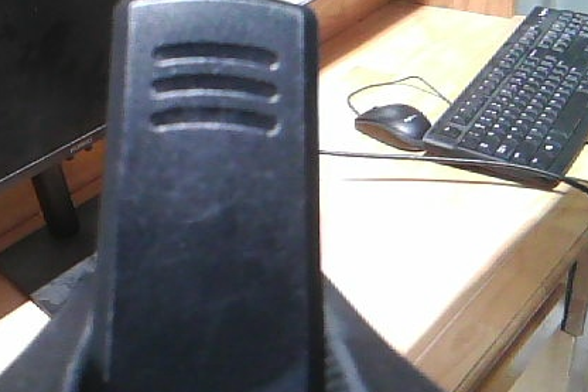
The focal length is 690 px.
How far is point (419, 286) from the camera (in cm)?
64.4
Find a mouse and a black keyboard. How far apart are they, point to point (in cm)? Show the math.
Mouse: pixel (395, 125), depth ≈ 85.3 cm
Black keyboard: pixel (539, 89), depth ≈ 87.4 cm
Difference in the image plane ≈ 19.0 cm
Depth difference = 87.4 - 85.3 = 2.1 cm
Straight-line distance = √(difference in the image plane² + depth difference²) = √(19.0² + 2.1²) = 19.1 cm
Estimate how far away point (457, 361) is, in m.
0.583
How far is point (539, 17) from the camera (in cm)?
102.0
